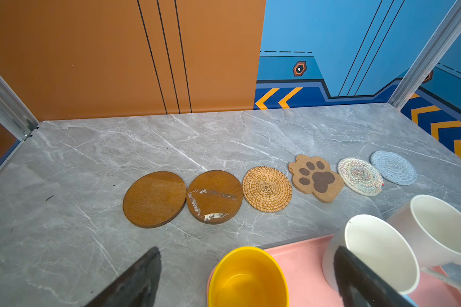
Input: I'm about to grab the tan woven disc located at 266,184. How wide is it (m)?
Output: Just about 0.104 meters.
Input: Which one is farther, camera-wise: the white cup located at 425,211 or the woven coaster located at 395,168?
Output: The woven coaster, it's more distant.
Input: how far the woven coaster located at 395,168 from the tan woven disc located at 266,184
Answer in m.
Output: Somewhere around 0.342 meters.
